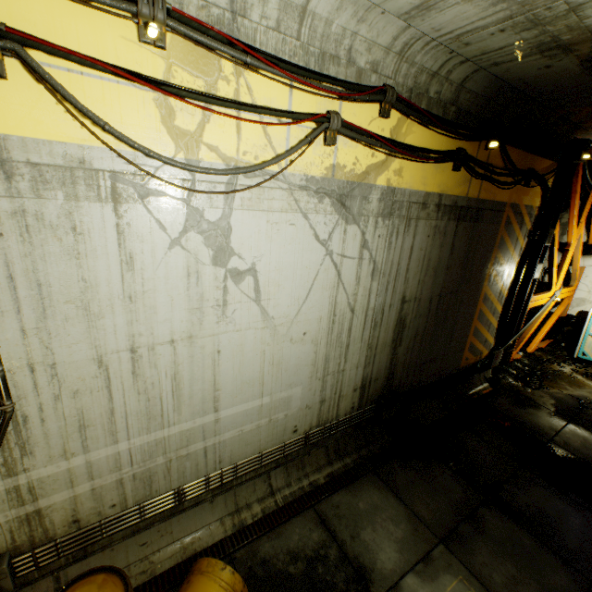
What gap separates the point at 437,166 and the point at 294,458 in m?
5.91

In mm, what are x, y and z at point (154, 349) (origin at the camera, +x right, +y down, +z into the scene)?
(-1684, 631, 3510)

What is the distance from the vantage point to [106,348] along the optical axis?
3.23 m

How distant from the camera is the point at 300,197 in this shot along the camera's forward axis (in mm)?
3938

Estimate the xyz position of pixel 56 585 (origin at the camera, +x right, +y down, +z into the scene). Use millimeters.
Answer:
(-3002, 3630, 3717)

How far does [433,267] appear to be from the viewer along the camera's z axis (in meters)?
6.10

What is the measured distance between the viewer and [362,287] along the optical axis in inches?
202

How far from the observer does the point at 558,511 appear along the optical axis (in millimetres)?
5457

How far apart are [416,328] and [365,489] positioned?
3335 mm

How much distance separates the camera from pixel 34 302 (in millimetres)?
2771

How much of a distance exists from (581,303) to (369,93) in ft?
44.8

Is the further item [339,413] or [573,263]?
[573,263]

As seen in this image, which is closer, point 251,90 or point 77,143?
point 77,143

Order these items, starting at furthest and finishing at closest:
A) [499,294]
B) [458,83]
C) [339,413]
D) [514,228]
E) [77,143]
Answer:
[499,294] > [514,228] > [339,413] > [458,83] > [77,143]

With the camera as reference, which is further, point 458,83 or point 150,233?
point 458,83

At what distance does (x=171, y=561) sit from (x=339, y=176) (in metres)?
5.98

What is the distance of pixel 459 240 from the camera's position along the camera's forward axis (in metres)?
6.30

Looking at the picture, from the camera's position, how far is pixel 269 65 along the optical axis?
3.15m

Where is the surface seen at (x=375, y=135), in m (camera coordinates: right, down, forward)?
(1.11, -2.26, 4.16)

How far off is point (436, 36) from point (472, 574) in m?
7.50

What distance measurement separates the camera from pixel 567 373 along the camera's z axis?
1042 centimetres

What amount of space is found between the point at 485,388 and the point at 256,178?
9.33 m

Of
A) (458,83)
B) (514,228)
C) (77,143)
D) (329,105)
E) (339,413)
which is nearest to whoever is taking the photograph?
(77,143)
